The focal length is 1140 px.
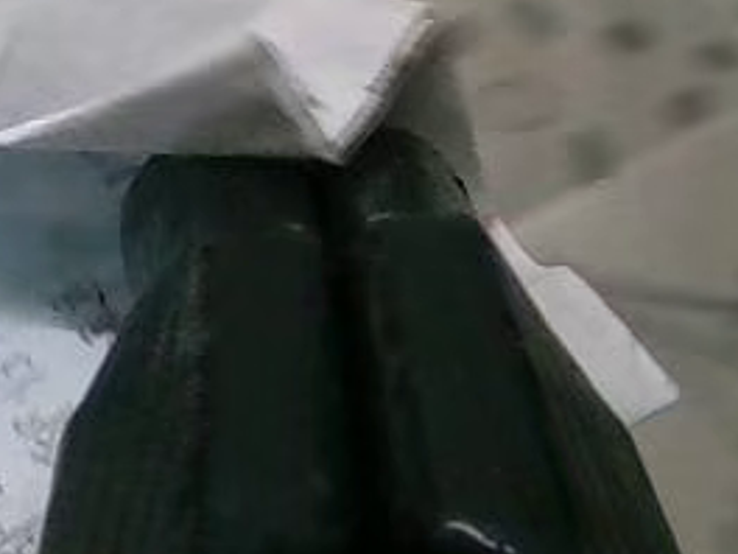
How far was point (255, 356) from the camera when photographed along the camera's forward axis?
66 millimetres

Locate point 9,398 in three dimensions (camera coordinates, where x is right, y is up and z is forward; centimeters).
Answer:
(-3.5, -1.2, 11.0)

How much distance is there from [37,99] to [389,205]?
0.031m

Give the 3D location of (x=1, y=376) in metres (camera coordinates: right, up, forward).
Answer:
(-0.036, -0.010, 0.110)

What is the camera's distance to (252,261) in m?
0.071

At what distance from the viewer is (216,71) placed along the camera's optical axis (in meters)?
0.079

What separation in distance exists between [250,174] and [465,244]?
0.016 m

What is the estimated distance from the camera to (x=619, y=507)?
67 millimetres

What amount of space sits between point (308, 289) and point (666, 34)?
109mm

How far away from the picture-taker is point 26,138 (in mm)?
89

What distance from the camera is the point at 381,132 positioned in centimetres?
8.5

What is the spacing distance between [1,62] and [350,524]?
4.9 centimetres

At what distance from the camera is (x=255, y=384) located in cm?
6.4

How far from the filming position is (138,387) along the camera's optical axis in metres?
0.066

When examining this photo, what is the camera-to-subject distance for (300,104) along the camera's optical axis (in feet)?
0.255

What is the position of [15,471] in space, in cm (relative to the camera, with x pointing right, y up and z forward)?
(-3.2, -1.7, 10.1)
